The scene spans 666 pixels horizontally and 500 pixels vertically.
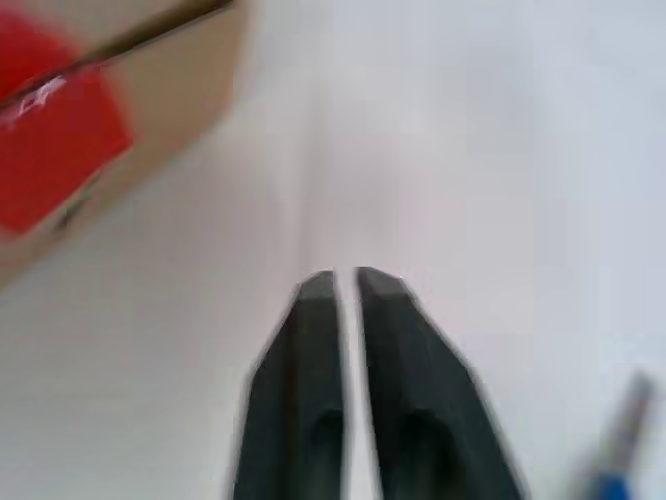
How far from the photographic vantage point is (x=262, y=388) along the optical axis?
0.221 feet

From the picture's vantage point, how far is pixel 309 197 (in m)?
0.16

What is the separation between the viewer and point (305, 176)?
0.17 meters

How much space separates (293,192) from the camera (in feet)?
0.53

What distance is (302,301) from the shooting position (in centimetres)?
8.0

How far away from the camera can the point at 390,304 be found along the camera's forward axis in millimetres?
74

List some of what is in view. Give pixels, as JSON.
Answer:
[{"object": "cutter", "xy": [614, 458]}]

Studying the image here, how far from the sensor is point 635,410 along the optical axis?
0.15m

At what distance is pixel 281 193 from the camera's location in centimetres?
15.9
